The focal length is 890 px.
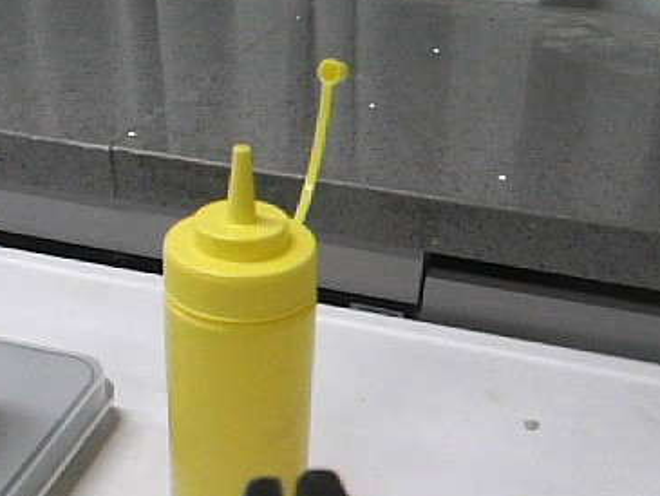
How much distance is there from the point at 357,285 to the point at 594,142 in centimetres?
20.8

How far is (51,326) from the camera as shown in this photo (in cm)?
58.2

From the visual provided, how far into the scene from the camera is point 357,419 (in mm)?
515

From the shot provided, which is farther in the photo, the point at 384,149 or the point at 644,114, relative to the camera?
the point at 644,114

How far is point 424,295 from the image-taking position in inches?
24.34

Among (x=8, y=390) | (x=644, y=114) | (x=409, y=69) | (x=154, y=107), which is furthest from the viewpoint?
(x=409, y=69)

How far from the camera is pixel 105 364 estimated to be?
0.55 metres

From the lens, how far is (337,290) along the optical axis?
0.64 metres

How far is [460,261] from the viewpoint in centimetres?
61.7

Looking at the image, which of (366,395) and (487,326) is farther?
(487,326)

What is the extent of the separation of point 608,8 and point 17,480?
0.96 metres

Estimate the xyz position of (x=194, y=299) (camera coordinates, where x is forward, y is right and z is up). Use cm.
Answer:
(32.9, -5.1, -1.9)

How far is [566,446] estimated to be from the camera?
504 millimetres

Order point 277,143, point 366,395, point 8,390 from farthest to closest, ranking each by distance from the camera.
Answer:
point 277,143
point 366,395
point 8,390

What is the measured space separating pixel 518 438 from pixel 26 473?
26.8 cm

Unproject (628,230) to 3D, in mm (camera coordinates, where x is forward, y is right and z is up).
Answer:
(544, 178, 10)

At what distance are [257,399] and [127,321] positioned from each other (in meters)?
0.27

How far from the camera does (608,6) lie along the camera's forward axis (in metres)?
1.13

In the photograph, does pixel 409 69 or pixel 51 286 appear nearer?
pixel 51 286

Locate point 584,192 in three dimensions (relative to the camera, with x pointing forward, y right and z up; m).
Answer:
(0.587, 0.164, 0.035)

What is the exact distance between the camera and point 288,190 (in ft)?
1.95

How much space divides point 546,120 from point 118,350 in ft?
1.24

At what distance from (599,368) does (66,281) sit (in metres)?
0.37
